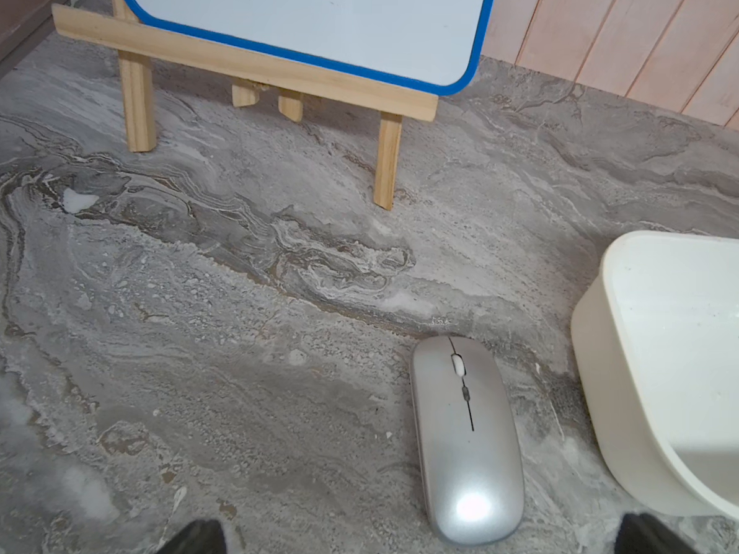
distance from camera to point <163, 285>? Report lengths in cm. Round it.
27 cm.
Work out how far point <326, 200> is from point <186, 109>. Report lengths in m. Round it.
Straight line: 0.14 m.
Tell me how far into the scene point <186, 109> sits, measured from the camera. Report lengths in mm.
It's 361 mm away.
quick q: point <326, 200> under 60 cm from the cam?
Yes.
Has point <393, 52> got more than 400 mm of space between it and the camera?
No.
